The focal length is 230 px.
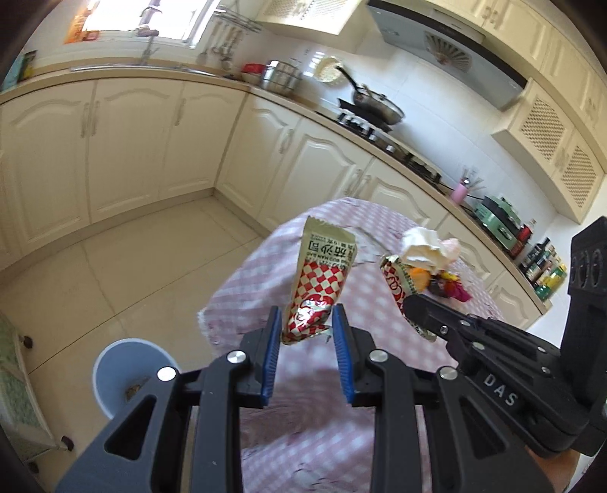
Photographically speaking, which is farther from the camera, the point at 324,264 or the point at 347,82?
the point at 347,82

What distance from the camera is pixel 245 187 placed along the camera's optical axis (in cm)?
132.2

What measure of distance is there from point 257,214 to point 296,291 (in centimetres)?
127.6

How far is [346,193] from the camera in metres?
1.05

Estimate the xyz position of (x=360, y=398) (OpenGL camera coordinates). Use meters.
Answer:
(0.018, -0.048, -0.064)

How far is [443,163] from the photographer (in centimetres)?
122.3

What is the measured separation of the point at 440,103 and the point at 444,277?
1.41 m

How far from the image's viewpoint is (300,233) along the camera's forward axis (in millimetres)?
290

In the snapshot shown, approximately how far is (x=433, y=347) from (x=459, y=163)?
4.704ft

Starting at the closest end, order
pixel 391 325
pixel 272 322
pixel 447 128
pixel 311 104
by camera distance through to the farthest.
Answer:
pixel 272 322 < pixel 391 325 < pixel 447 128 < pixel 311 104

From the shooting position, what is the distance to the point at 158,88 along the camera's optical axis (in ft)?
2.08

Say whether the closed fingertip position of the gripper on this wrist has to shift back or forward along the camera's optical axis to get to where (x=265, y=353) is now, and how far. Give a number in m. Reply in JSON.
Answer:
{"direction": "back", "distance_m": 0.047}

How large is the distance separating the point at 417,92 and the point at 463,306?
1.45m

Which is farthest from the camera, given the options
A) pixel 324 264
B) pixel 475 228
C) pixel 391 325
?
pixel 475 228

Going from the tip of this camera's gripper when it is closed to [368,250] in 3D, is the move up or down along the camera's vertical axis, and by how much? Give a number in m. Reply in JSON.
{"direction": "up", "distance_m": 0.039}

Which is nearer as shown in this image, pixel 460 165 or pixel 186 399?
pixel 186 399

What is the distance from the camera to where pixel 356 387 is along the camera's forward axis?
6.6 centimetres

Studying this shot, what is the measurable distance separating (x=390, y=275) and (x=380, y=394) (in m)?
0.11

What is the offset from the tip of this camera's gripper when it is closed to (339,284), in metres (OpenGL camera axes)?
(0.020, 0.017, -0.003)

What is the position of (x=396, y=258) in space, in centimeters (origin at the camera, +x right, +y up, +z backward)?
(6.4, -0.3, -15.6)

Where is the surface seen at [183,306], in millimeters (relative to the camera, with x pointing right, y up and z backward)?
(-499, -217, -848)

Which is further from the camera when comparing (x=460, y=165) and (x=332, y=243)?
(x=460, y=165)

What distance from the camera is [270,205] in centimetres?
128.2

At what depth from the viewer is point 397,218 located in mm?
508

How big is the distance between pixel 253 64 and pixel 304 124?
948mm

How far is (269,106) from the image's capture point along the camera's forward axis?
105.4cm

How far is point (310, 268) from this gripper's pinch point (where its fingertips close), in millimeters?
27
